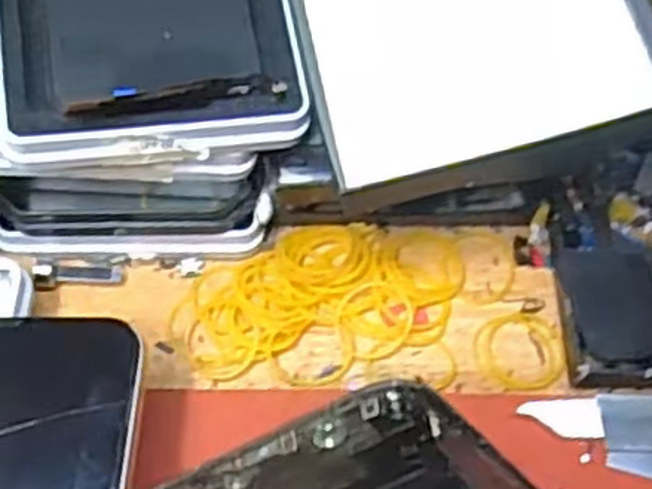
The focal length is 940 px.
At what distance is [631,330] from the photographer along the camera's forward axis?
32.5 centimetres

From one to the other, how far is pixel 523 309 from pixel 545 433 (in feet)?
0.156

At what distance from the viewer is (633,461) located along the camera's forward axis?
316 mm

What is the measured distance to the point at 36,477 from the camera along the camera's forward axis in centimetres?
25.9

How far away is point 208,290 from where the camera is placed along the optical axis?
0.340 meters

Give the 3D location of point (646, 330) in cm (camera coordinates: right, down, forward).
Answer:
(10.3, 2.9, 32.8)

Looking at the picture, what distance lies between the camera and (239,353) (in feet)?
1.068

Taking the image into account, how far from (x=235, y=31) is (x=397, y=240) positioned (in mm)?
98

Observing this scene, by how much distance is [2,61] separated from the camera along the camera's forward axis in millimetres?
290

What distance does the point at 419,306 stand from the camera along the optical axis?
34.2 centimetres

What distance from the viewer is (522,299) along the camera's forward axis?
34.7cm

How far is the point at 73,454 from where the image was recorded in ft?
0.852

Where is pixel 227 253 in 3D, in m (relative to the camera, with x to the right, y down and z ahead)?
(-0.038, 0.003, 0.344)

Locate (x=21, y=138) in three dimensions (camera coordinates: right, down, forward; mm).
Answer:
(-97, -33, 286)
